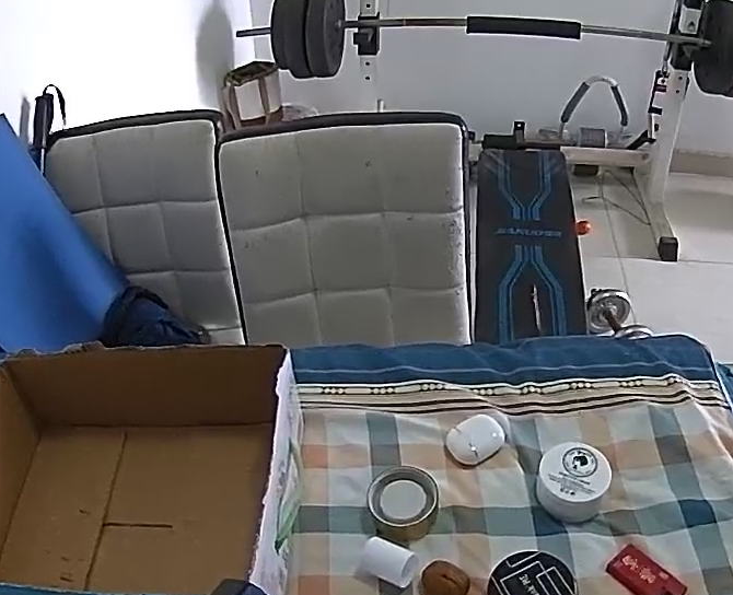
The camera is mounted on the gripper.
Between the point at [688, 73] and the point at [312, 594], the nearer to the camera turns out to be the point at [312, 594].
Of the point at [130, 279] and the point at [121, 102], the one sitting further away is the point at [121, 102].
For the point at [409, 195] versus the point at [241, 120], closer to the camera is the point at [409, 195].
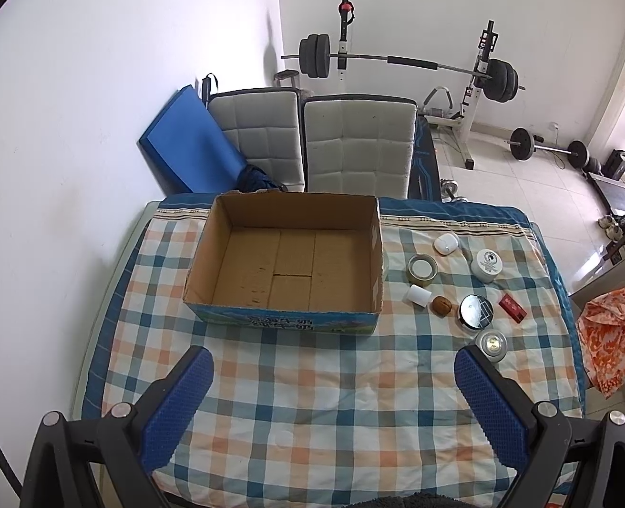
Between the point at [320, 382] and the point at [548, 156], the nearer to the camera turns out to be the point at [320, 382].
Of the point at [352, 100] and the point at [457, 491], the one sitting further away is the point at [352, 100].
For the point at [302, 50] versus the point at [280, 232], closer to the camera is the point at [280, 232].
